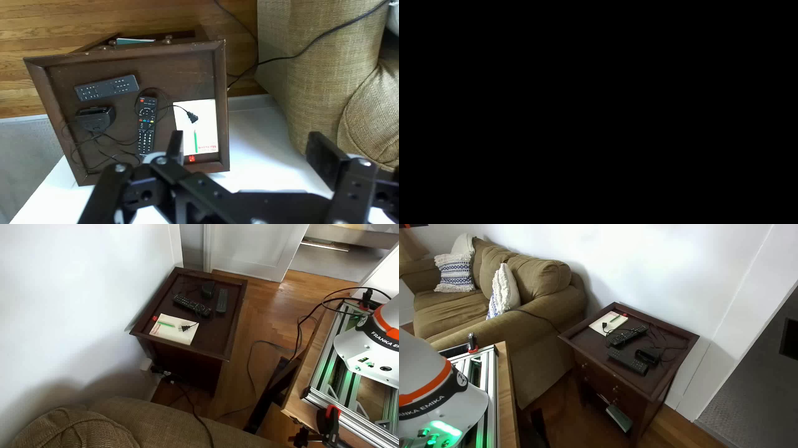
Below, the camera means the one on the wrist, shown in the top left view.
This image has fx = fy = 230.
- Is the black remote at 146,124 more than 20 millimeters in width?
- Yes.
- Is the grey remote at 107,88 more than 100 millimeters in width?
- No.
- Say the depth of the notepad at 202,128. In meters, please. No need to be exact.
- It's roughly 0.70 meters from the lens.
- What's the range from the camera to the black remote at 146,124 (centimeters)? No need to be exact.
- Looks like 67 centimeters.
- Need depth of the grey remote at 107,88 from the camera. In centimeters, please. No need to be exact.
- It's 62 centimeters away.
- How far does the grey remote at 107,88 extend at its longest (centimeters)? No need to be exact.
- 17 centimeters, roughly.
